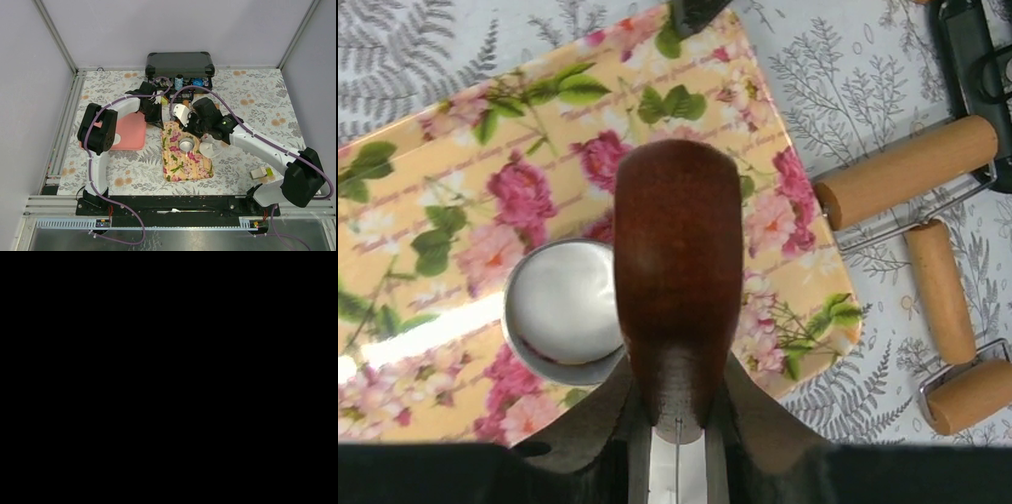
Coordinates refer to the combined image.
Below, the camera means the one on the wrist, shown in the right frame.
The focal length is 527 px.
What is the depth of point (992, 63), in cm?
29.8
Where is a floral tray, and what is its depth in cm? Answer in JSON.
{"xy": [404, 220], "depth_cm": 24.8}
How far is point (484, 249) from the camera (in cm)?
25.8
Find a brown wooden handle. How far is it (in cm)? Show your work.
Location: (677, 257)
Opposite edges: (614, 294), (741, 289)
Span in pixels = √((741 - 614)² + (294 - 289)²) = 127 px
True span ≈ 1.6 cm
Depth = focal length × true span / span in pixels = 527 × 1.6 / 127 = 6.6 cm
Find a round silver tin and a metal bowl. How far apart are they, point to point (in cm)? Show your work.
Round silver tin: pixel (556, 370), depth ≈ 25.2 cm
Metal bowl: pixel (568, 294), depth ≈ 26.2 cm
Gap in the image plane ≈ 3.7 cm
Depth gap = 26.2 - 25.2 = 1.0 cm
Straight-line distance = √(gap in the image plane² + depth gap²) = √(3.7² + 1.0²) = 3.8 cm
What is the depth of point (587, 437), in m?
0.080
